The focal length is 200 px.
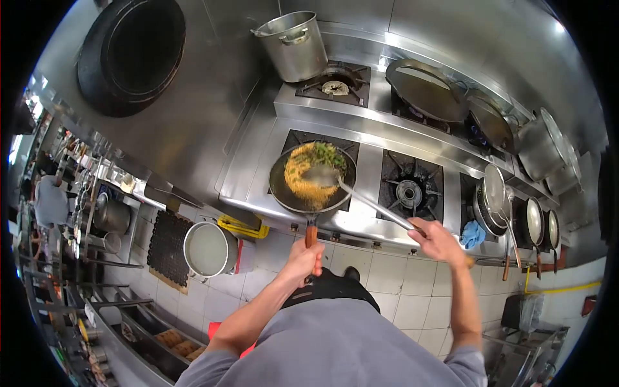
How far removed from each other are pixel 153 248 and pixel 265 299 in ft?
5.80

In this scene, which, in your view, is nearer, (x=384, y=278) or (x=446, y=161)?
(x=446, y=161)

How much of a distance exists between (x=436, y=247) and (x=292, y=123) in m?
0.77

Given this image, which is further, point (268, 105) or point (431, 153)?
point (268, 105)

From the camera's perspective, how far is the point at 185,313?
120.6 cm

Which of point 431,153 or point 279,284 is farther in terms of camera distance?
point 431,153

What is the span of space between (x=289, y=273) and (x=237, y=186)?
0.50 meters

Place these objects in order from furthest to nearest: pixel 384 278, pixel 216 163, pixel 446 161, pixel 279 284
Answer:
pixel 384 278 > pixel 446 161 > pixel 216 163 > pixel 279 284

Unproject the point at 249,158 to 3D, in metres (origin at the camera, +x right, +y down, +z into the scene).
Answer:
(-0.261, -0.152, 0.787)

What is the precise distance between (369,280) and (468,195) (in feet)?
3.05

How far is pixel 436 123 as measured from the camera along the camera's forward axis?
688mm

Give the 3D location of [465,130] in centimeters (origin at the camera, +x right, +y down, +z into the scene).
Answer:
(75.8, -31.7, 71.6)

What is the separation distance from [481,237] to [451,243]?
1.646 ft

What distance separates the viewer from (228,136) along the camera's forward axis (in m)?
0.71

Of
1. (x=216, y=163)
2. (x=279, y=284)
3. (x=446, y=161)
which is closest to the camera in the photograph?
(x=279, y=284)

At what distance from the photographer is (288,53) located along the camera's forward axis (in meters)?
0.62

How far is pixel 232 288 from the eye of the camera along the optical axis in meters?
1.30

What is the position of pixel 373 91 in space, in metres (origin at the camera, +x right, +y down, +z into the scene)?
(0.278, -0.463, 0.773)

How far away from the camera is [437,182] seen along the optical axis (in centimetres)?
72.2

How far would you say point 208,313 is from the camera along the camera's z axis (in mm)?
1207

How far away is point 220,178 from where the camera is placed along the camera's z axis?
28.23 inches

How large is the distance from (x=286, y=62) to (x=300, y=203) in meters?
0.57

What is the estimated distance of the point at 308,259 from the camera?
382 millimetres
